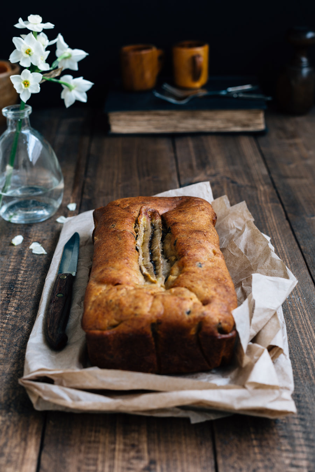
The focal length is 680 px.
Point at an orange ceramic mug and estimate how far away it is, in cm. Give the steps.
Position in the image: (190, 63)
Endpoints: (189, 87), (191, 41)
Size in the image = sqrt((191 - 189)^2 + (87 - 41)^2) = 46 px
Actual size: about 6.8 cm
Depth = focal length * actual size / size in the image = 680 * 6.8 / 46 = 100.5 cm
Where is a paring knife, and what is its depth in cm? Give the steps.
Position in the image: (62, 296)
Endpoints: (52, 348), (75, 233)
Size in the image = sqrt((75 - 52)^2 + (348 - 233)^2) = 117 px
Actual size: about 10.8 cm
Depth = focal length * actual size / size in the image = 680 * 10.8 / 117 = 62.8 cm
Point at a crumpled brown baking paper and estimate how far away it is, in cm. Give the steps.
Position in the image: (177, 392)
Endpoints: (21, 378), (281, 310)
Size in the image = sqrt((281 - 21)^2 + (378 - 310)^2) = 269 px
Actual size: about 22.5 cm
Depth = focal length * actual size / size in the image = 680 * 22.5 / 269 = 56.9 cm
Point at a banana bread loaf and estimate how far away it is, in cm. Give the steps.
Position in the image: (159, 288)
Endpoints: (150, 198), (166, 373)
Size in the image = sqrt((166 - 150)^2 + (373 - 198)^2) = 176 px
Actual size: about 15.0 cm
Depth = focal length * actual size / size in the image = 680 * 15.0 / 176 = 58.0 cm
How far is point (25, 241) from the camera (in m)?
0.738
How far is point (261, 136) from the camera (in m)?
0.976
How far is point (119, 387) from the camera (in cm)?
55.0
